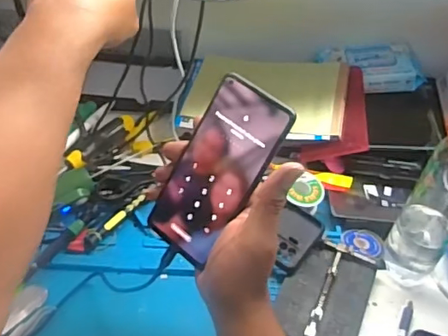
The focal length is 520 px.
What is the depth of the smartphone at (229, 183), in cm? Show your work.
Opposite edges: (264, 92), (174, 250)
Real size across the line of sight ≈ 15.2 cm
Size in the image = √((264 - 174)² + (250 - 92)²) = 182 px
Distance = focal length × real size / size in the image = 520 × 15.2 / 182 = 43.4 cm
